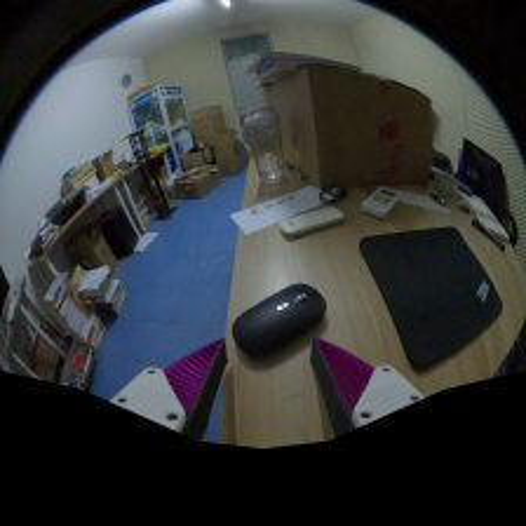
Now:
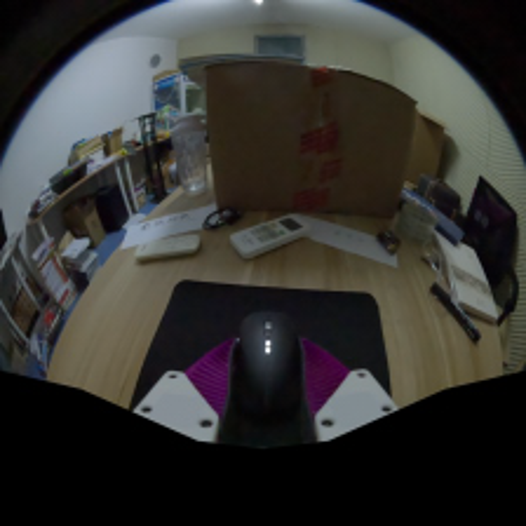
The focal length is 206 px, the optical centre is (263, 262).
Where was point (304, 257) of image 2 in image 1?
[408, 213]
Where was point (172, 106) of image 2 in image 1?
[154, 123]
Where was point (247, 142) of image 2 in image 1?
[346, 131]
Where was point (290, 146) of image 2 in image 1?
[373, 135]
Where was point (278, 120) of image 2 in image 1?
[365, 116]
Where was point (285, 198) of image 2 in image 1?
[370, 175]
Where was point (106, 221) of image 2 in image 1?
[116, 247]
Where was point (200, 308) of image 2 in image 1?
[392, 251]
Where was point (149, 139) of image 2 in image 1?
[142, 157]
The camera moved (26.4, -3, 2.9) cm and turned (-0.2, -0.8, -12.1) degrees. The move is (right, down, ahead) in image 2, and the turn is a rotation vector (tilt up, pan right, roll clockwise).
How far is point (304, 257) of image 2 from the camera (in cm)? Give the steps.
In image 1: (408, 213)
Lens distortion: too large to triangulate
Depth ≈ 30.8 cm
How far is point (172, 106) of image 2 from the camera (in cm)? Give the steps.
In image 1: (154, 123)
Lens distortion: too large to triangulate
Depth ≈ 216.3 cm
